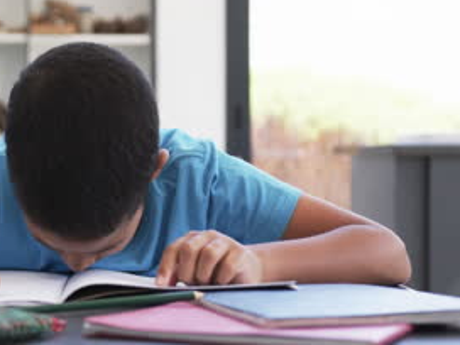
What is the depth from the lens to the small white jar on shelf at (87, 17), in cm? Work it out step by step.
Edges: (85, 4), (88, 33)
True size parallel to the image plane ≈ 11.3 cm
Size in the image = √((88 - 85)² + (33 - 4)²) = 29 px
Focal length ≈ 1090 px
Depth = focal length · true size / size in the image = 1090 · 11.3 / 29 = 424.7 cm
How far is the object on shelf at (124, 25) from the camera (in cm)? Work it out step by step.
Edges: (91, 26), (150, 23)
True size parallel to the image plane ≈ 23.0 cm
Size in the image = √((150 - 91)² + (26 - 23)²) = 59 px
Depth = focal length · true size / size in the image = 1090 · 23.0 / 59 = 424.9 cm
